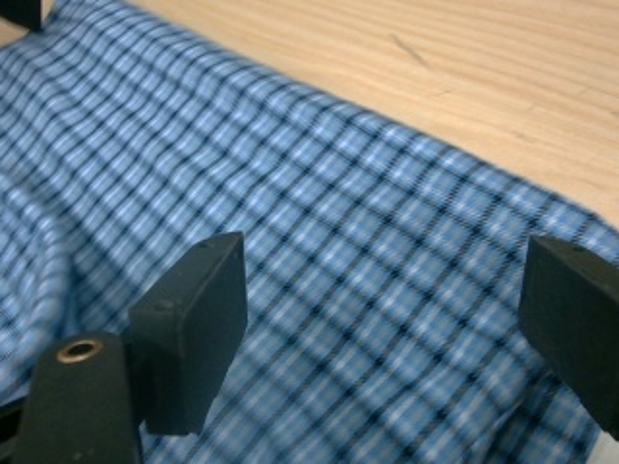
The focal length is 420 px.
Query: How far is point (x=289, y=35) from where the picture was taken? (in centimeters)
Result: 21.0 centimeters.
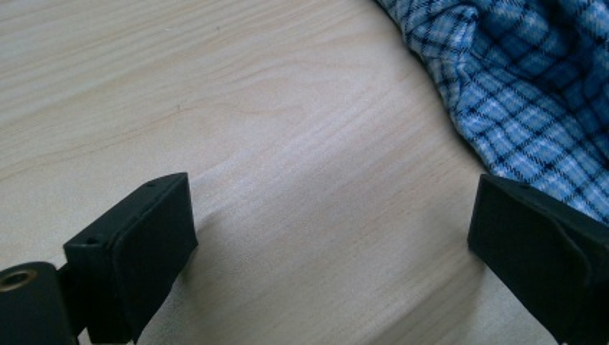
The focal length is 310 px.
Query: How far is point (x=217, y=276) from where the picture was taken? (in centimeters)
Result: 9.4 centimeters.
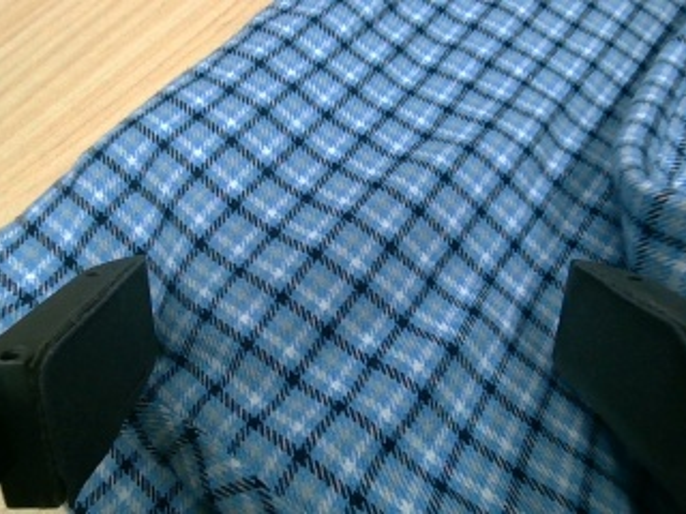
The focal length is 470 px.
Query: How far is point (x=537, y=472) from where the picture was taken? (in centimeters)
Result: 9.2 centimeters.
